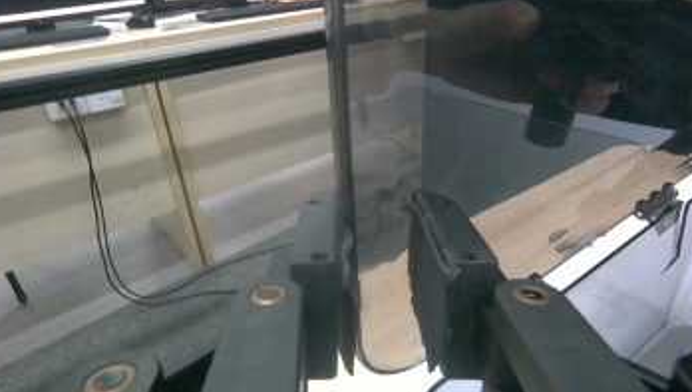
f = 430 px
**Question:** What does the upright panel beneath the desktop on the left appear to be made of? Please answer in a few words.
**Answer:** Light-coloured wood or wood laminate

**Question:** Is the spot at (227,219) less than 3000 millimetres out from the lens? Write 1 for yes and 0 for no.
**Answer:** 1

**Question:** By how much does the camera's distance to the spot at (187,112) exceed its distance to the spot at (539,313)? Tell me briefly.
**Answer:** Roughly 1157 millimetres farther from the camera.

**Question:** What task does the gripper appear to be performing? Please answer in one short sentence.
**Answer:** The gripper appears to be positioning its jaws around the edge of a transparent panel.

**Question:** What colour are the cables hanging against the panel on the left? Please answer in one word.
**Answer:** Black

